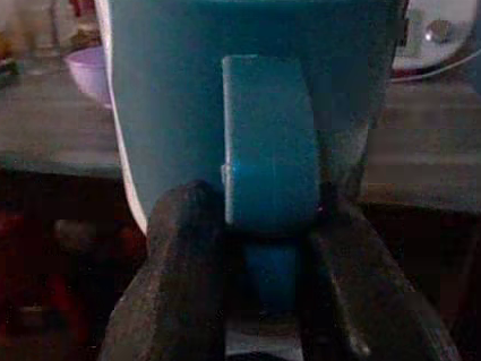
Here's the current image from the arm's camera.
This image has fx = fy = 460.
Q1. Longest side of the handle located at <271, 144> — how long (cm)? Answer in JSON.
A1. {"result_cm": 3.2}

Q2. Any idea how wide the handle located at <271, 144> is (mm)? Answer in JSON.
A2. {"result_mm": 15}

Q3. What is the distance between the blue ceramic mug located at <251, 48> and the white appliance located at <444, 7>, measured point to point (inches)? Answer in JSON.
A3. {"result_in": 27.0}

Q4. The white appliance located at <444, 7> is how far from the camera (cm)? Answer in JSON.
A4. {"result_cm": 65.3}

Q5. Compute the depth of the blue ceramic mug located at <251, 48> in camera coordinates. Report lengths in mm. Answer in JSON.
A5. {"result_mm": 82}

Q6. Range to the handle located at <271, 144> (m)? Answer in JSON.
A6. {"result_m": 0.072}

